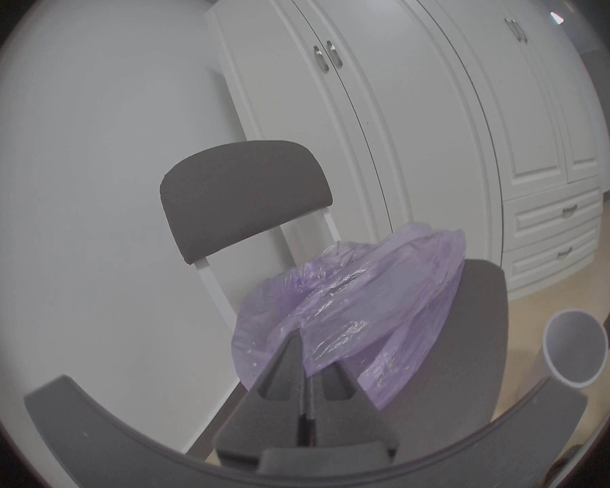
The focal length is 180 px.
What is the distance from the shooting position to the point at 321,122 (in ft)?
1.612

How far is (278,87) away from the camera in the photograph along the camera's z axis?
0.484m

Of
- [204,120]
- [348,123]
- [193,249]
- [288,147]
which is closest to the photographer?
[193,249]

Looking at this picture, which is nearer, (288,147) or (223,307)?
(223,307)

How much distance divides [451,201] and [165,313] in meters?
0.941

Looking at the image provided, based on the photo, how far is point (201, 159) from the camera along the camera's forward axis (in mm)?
289

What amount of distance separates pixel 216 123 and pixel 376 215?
0.801m

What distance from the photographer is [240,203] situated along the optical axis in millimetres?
323

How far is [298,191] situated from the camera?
0.404m

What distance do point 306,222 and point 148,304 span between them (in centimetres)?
58.4

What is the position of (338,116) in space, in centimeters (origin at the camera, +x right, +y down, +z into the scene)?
(10.5, -39.3, 46.7)

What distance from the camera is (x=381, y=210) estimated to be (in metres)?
0.535

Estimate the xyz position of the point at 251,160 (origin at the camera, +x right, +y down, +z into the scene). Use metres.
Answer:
(-0.114, -0.177, 0.344)

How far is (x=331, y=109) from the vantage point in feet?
1.523

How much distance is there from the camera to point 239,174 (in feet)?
1.073

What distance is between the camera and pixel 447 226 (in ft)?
1.547

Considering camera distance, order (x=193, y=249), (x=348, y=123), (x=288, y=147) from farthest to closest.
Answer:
(x=348, y=123), (x=288, y=147), (x=193, y=249)

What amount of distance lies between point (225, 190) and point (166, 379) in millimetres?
574

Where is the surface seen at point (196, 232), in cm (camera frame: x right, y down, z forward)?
(-18.8, -1.9, 27.4)

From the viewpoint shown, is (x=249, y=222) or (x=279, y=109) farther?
(x=279, y=109)

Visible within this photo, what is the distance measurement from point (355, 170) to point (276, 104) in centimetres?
36.4

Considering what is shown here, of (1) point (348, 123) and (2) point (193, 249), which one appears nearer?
(2) point (193, 249)

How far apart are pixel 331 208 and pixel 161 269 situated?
0.588 meters
